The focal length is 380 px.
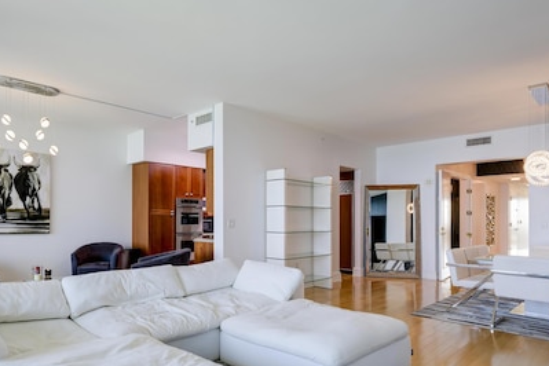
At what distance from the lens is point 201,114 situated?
5504 millimetres

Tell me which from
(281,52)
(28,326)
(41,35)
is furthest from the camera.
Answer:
(281,52)

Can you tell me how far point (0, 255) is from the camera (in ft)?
16.5

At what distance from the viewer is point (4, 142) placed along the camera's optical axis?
5171mm

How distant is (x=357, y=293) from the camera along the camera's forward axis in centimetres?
616

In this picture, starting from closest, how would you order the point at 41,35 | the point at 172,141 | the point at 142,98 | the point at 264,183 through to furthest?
the point at 41,35, the point at 142,98, the point at 264,183, the point at 172,141

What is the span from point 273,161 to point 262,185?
46 centimetres

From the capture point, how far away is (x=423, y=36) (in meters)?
3.58

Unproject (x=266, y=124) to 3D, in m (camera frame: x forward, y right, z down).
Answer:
(5.96, -0.18, -0.88)

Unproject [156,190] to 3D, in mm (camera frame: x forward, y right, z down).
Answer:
(6596, -2165, 145)

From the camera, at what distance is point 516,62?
4289mm

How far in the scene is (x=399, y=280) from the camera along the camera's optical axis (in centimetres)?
789

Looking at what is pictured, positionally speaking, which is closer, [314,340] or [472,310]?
[314,340]

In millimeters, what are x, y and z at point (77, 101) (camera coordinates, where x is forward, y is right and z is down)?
(4839, -2670, -1103)

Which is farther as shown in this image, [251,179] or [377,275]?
[377,275]

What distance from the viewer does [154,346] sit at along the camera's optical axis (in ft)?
6.85

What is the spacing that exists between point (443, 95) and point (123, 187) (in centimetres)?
523

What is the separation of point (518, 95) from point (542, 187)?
2352 millimetres

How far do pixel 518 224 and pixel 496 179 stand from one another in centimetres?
223

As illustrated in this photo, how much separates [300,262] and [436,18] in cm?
403

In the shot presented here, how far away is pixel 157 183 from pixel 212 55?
11.5ft

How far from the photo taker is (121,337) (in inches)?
85.4

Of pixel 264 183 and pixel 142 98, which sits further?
pixel 264 183
